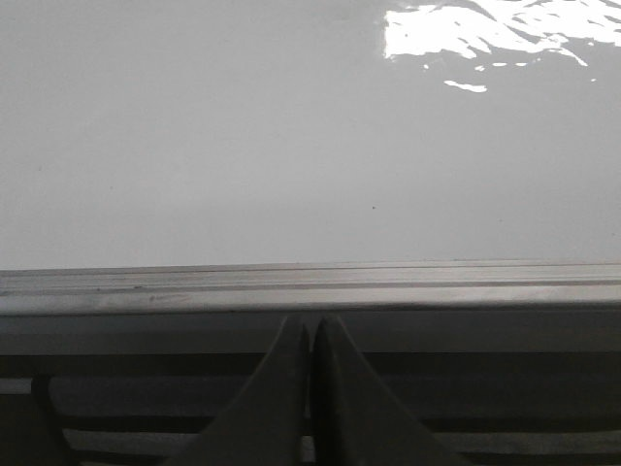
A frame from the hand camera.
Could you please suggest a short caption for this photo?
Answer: Bare, glossy pale surface with a metallic edge
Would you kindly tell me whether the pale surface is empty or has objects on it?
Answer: The pale surface looks empty, with only a few tiny specks on it.
Would the point near column 310, row 285 be more than 110 mm from the camera in this shot? (Y/N)
Answer: Y
I'd like the distance from the camera to the surface at column 83, row 71. (in mm)
Answer: about 228 mm
From where this photo was taken, how far away is the surface at column 583, row 197? (in mm)
Answer: about 204 mm
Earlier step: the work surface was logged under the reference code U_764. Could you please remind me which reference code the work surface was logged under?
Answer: The work surface was logged under the reference code U_764.
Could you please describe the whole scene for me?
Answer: A smooth, light grey or white surface fills the upper part of the view, with a bright reflection at the top right. A metallic-looking strip runs along its near edge, and below it is a darker area with horizontal bars. Dark, tapering shapes that look like gripper fingers rise from the bottom centre.
